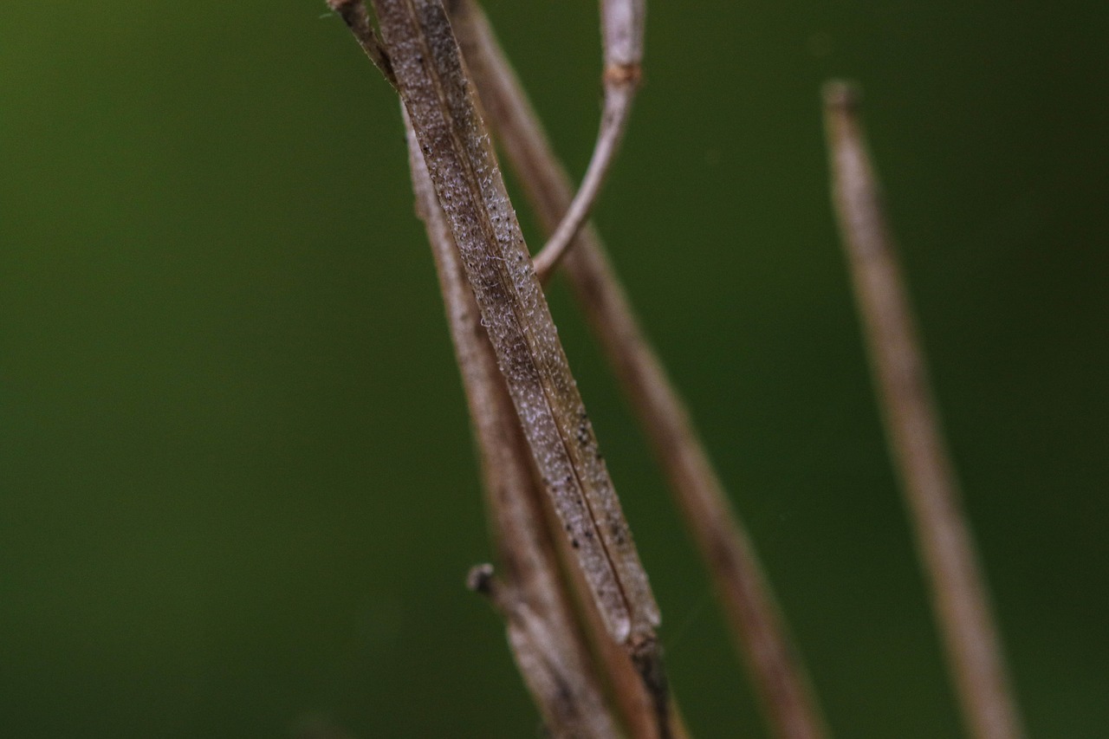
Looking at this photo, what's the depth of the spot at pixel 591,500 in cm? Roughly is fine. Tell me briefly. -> Depth: 6 cm.
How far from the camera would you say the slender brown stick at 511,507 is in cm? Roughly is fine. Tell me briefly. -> 7 cm, roughly.
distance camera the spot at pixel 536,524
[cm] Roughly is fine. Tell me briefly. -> It's roughly 7 cm from the lens.
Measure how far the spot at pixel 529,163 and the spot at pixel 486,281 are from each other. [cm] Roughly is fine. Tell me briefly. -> It comes to 2 cm.
